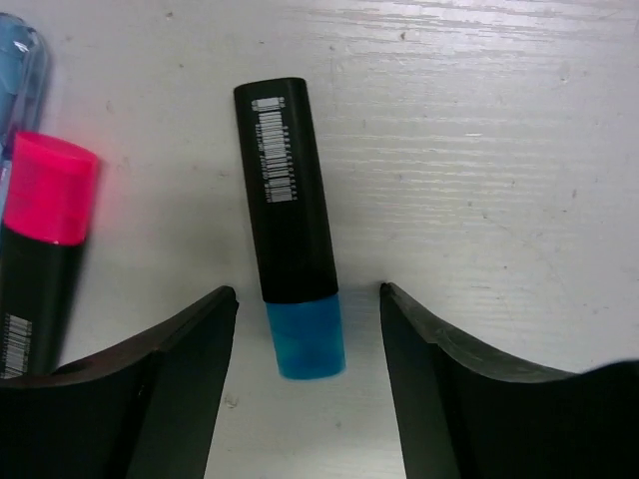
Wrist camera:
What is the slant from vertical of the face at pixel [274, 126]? ~84 deg
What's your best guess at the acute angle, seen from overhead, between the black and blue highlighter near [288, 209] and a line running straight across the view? ~83 deg
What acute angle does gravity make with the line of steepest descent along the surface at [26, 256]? ~87 deg
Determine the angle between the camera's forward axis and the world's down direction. ~16 deg
